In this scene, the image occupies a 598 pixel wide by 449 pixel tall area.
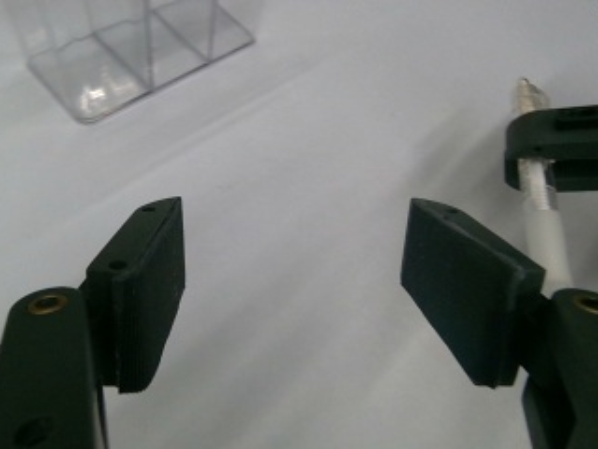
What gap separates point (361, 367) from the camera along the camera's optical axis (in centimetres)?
17.8

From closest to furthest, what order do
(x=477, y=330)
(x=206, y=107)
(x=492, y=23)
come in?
(x=477, y=330) < (x=206, y=107) < (x=492, y=23)

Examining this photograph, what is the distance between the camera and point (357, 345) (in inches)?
7.18

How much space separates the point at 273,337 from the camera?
174mm

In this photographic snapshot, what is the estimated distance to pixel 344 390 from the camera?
17.1cm

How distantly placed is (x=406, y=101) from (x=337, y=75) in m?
0.048

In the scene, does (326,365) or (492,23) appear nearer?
(326,365)

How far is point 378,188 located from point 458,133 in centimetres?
8.0

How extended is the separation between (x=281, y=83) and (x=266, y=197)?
85 millimetres

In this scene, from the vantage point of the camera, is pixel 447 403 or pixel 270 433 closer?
pixel 270 433

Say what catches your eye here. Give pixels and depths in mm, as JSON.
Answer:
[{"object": "pen", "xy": [546, 225], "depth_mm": 163}]

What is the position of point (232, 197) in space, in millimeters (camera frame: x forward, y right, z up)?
(202, -34, 14)

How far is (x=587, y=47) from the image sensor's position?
363 mm

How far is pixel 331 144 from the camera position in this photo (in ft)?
0.773

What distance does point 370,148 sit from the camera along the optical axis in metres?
0.242

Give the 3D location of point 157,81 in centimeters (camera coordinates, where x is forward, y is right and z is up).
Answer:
(22.6, -8.1, 8.2)

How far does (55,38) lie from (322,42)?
0.543 ft

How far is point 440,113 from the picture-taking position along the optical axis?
272 millimetres
